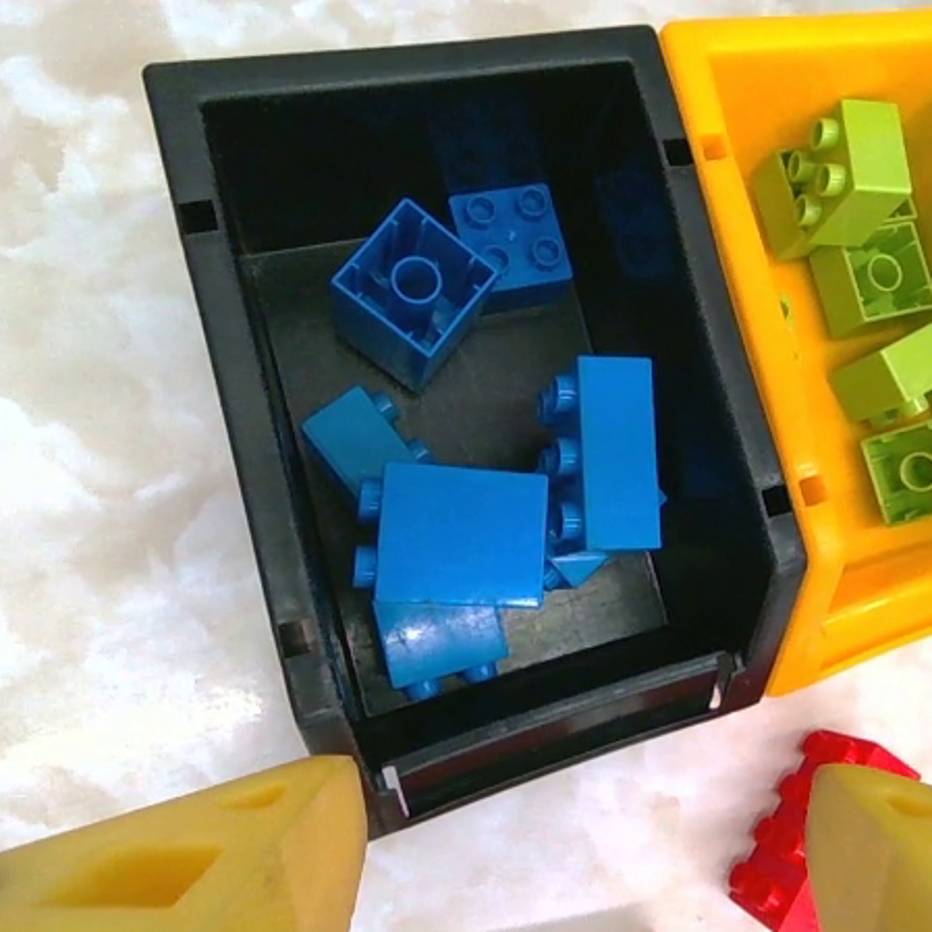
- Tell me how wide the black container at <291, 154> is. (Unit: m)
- Roughly 0.118 m.
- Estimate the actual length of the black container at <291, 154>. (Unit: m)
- Roughly 0.182 m.
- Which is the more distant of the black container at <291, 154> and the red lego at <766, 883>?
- The red lego.
